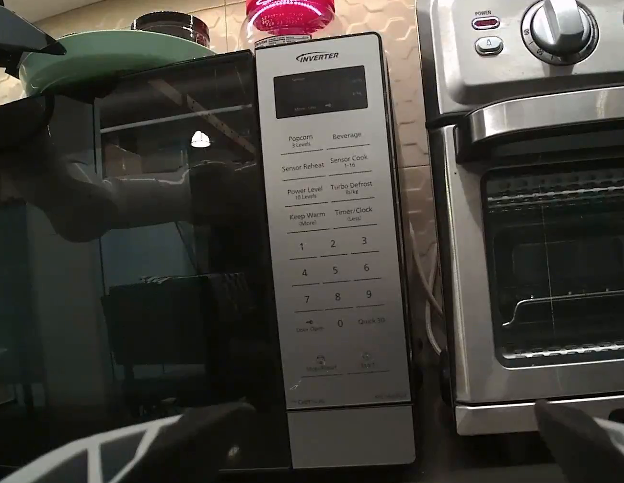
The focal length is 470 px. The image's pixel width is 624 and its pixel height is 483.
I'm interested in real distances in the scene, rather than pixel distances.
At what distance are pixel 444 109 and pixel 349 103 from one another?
6.2 centimetres

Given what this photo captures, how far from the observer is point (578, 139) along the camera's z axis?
261mm

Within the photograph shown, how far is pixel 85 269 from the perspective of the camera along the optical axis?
1.144 ft

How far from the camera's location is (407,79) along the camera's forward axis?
704 millimetres

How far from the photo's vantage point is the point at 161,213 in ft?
1.107

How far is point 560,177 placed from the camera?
0.285m

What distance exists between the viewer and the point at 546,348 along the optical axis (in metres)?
0.279

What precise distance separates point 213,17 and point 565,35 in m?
0.647

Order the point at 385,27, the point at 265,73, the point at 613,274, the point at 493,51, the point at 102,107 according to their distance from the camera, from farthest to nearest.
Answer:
the point at 385,27, the point at 102,107, the point at 265,73, the point at 493,51, the point at 613,274

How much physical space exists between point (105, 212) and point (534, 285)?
0.302 m

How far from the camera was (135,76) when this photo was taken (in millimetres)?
348

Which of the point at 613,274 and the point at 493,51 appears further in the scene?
the point at 493,51

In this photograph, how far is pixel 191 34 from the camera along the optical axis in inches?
23.24

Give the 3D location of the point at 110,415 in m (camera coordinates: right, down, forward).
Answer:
(-0.150, 0.125, 0.339)

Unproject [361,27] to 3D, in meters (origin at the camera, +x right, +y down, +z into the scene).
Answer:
(0.071, -0.333, 0.726)

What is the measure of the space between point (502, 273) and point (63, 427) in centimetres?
34.3

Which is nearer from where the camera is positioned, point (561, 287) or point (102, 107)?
point (561, 287)

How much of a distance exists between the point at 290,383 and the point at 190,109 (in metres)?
0.200

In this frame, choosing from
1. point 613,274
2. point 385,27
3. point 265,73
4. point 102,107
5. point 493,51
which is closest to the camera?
point 613,274

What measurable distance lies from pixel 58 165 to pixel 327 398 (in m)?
0.260

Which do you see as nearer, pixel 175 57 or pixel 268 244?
pixel 268 244

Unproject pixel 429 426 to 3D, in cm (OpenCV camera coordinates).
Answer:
(9.9, 16.1, 38.4)

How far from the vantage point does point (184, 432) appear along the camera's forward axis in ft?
0.293
